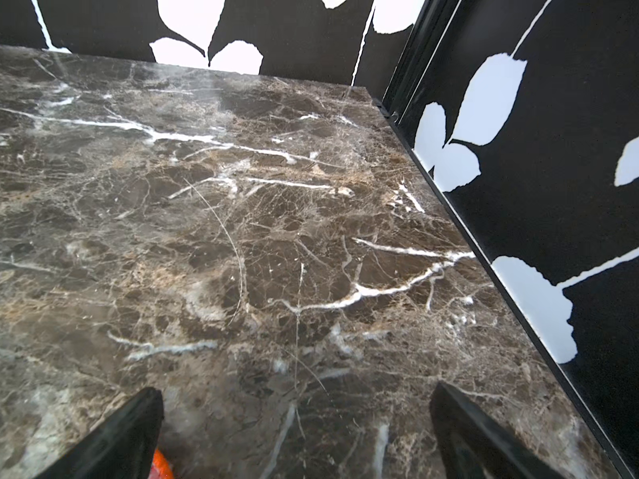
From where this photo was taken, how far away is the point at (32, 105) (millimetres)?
216 millimetres.

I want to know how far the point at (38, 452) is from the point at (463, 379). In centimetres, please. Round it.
23 centimetres.

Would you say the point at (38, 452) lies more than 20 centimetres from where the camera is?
No.

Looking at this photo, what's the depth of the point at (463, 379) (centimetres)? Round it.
19 centimetres.

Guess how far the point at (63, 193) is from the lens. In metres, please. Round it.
0.18 metres.

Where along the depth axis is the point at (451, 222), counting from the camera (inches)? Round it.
11 inches.

